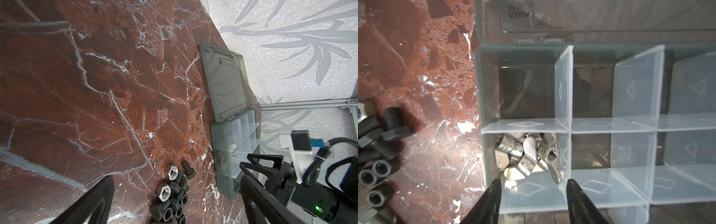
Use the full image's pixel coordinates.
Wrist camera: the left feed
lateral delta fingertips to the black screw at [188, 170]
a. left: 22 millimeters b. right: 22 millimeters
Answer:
b
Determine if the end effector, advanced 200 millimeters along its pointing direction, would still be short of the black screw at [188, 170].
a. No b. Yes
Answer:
a
